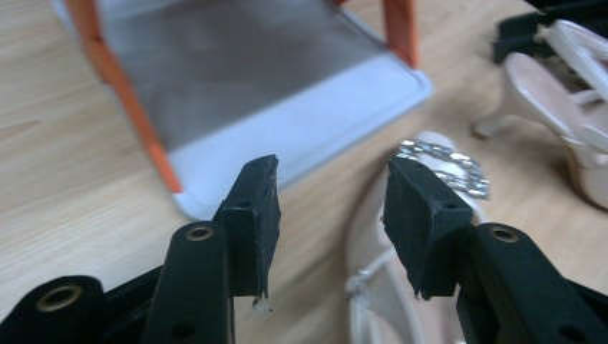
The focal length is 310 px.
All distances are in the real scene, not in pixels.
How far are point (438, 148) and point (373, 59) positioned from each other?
0.399 feet

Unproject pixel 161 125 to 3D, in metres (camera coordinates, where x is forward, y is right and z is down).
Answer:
(0.220, -0.101, -0.033)

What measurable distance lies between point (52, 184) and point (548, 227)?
13.99 inches

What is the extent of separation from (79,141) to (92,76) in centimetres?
6.2

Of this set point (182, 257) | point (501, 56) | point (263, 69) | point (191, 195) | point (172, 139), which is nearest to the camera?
point (182, 257)

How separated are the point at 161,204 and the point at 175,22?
175mm

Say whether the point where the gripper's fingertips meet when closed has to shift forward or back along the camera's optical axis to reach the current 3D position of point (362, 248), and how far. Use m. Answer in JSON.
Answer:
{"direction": "forward", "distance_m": 0.061}

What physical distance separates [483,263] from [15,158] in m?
0.263

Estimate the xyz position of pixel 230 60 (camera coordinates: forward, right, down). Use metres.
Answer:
(0.265, -0.063, -0.095)

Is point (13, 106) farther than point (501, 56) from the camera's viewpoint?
No

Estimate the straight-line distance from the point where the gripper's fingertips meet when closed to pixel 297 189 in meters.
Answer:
0.109

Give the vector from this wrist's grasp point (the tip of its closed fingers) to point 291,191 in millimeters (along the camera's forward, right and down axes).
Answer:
(107, -18, 6)

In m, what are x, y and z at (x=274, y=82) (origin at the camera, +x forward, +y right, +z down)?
(0.260, -0.025, -0.075)

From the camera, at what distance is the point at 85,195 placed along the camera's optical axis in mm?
195

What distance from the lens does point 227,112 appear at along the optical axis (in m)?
0.236

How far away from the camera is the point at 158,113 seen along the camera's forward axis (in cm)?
22.3

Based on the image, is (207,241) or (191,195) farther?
(191,195)

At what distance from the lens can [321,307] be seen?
0.185m

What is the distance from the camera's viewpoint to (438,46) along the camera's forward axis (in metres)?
0.338

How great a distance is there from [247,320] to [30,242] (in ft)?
0.431

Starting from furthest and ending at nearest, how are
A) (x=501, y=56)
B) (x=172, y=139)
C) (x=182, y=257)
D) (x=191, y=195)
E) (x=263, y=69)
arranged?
1. (x=501, y=56)
2. (x=263, y=69)
3. (x=172, y=139)
4. (x=191, y=195)
5. (x=182, y=257)

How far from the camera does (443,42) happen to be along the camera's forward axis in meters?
0.343

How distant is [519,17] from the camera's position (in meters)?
0.343

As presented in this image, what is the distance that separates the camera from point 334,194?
0.737 feet

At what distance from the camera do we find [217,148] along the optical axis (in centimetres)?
21.9

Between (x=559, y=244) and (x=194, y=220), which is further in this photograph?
(x=559, y=244)

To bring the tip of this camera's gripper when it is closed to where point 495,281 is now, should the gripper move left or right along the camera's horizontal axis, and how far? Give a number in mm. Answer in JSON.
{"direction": "right", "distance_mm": 26}
